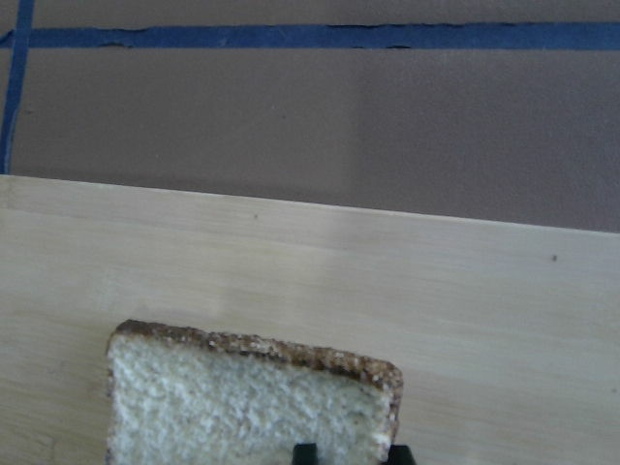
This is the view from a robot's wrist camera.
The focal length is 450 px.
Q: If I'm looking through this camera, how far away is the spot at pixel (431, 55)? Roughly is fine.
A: ~0.18 m.
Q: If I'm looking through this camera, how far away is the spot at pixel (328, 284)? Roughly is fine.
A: ~0.17 m.
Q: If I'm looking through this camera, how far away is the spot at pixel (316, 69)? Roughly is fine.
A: ~0.19 m.
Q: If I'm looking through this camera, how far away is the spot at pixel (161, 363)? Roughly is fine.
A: ~0.16 m.
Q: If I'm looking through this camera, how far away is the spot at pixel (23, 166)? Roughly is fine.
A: ~0.22 m.
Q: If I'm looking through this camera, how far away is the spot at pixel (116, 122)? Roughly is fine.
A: ~0.21 m.
